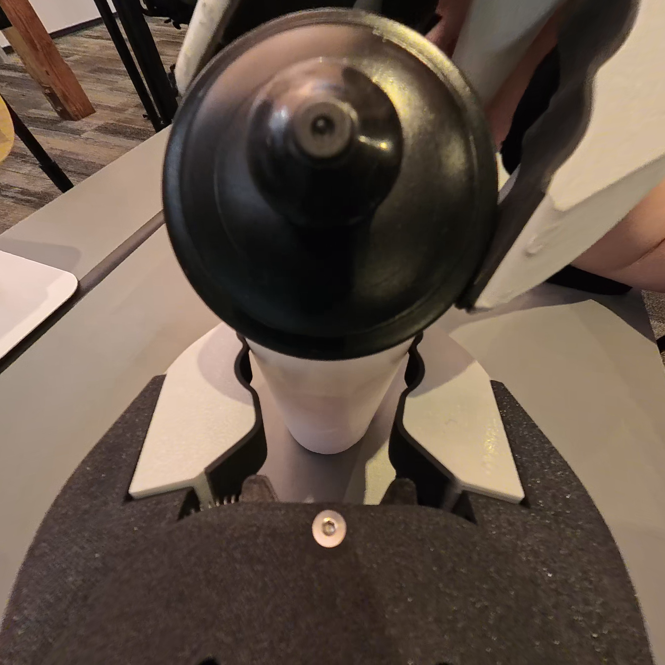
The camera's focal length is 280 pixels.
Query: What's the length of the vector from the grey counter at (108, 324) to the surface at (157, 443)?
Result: 0.288 meters.
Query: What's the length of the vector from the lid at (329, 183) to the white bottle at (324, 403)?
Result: 0.081 meters.
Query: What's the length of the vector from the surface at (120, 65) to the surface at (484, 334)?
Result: 4.360 meters.
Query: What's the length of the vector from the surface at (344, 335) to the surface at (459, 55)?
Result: 0.113 meters.
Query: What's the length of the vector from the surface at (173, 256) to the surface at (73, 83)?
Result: 2.943 meters.
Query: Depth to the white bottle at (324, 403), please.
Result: 0.107 meters.
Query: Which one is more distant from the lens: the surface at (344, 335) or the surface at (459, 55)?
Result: The surface at (459, 55).
